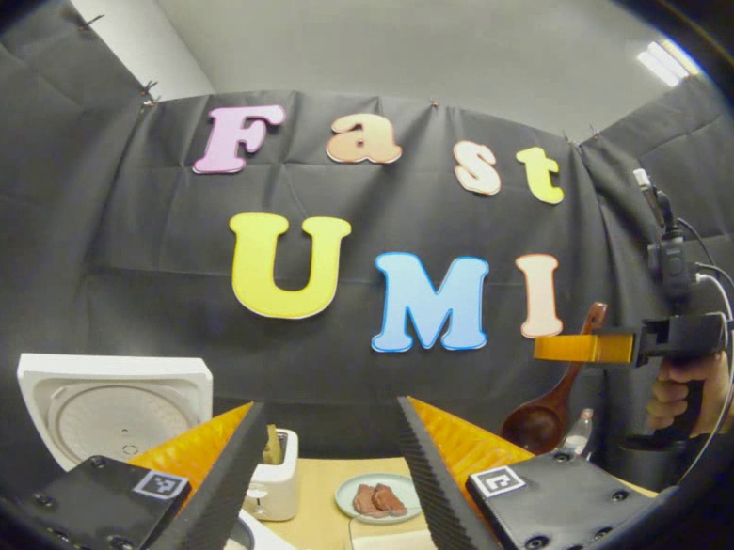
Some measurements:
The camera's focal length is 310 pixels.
(1) Which of pixel x=425, y=81 or pixel x=551, y=187 is the shorter distance from the camera?
Solution: pixel x=551, y=187
(2) Quick sanity check: pixel x=490, y=147 more than 2500 mm out from the camera? (Y/N)
Solution: N
(3) Tell me whether pixel x=271, y=75 is closer to the camera than pixel x=465, y=328. (Y/N)
Solution: N
